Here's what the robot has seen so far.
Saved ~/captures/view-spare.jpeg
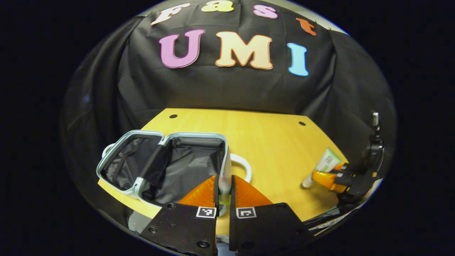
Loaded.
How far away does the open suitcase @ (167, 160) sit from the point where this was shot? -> approximately 328mm
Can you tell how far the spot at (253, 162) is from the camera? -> approximately 384mm
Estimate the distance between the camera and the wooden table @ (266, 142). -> approximately 483mm
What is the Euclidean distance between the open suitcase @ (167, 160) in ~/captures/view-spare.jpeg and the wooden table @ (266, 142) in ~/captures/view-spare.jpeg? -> approximately 411mm
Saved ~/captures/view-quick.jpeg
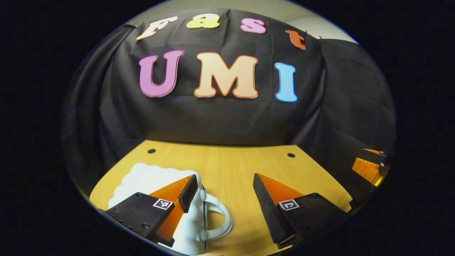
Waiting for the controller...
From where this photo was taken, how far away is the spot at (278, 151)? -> approximately 656mm
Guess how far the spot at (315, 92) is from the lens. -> approximately 612mm
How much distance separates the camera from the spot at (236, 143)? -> approximately 733mm
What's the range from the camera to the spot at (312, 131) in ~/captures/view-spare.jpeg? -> approximately 567mm
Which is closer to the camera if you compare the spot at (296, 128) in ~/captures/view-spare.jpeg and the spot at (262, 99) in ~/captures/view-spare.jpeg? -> the spot at (296, 128) in ~/captures/view-spare.jpeg
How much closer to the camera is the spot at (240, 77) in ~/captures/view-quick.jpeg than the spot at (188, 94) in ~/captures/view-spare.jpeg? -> 139mm
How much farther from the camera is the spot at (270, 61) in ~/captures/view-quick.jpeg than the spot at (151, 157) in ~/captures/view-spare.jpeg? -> 234mm
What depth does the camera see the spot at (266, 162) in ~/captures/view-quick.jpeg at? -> approximately 535mm
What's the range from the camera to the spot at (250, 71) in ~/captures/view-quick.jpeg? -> approximately 539mm
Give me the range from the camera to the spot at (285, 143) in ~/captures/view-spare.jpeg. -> approximately 479mm
